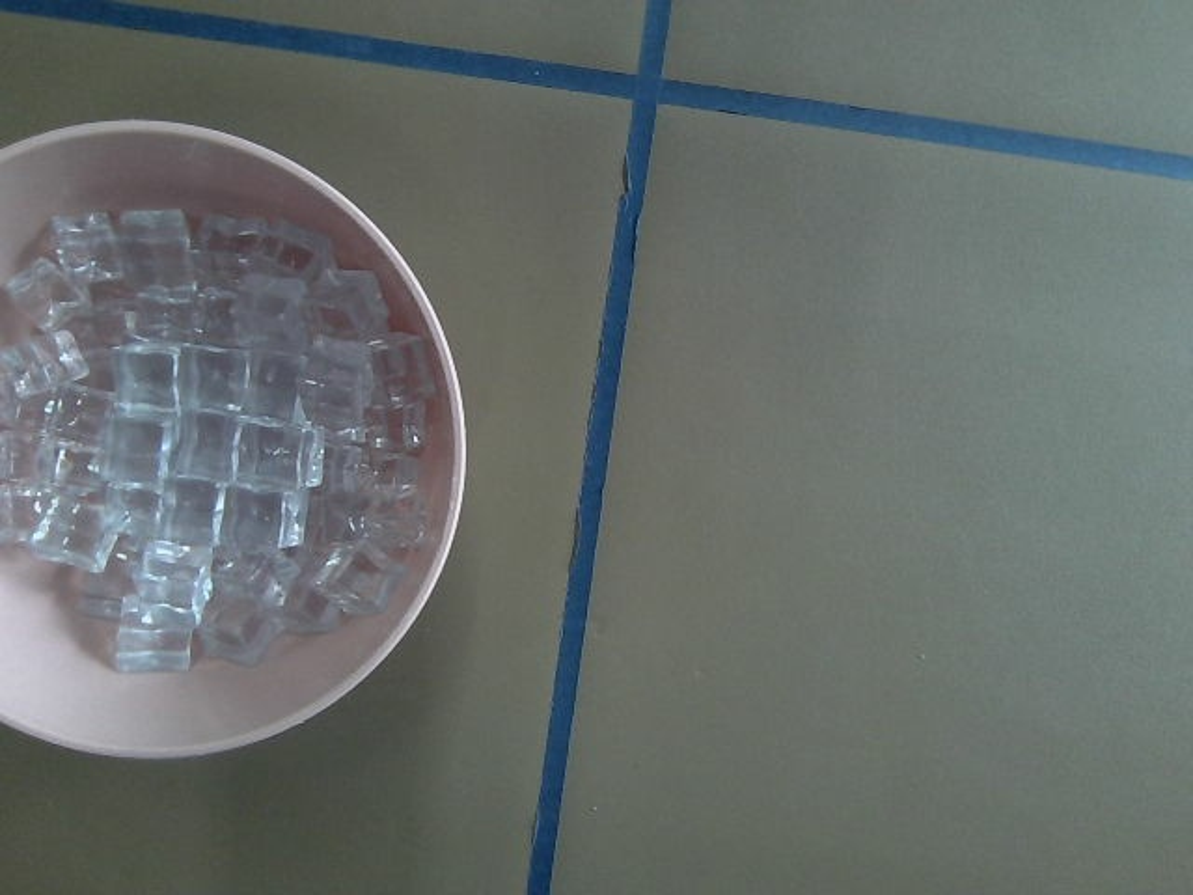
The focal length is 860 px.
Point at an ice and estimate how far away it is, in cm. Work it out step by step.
Location: (43, 293)
Edge pixels: (28, 315), (63, 275)
Size in pixels = √((63 - 28)² + (315 - 275)²) = 53 px
Physical size ≈ 2.0 cm
Distance from the camera = focal length · physical size / size in pixels = 860 · 2.0 / 53 = 32.5 cm
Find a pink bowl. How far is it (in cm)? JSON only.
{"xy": [64, 694], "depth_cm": 29.9}
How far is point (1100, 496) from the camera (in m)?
0.38
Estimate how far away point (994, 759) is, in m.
0.38
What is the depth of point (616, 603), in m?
0.38
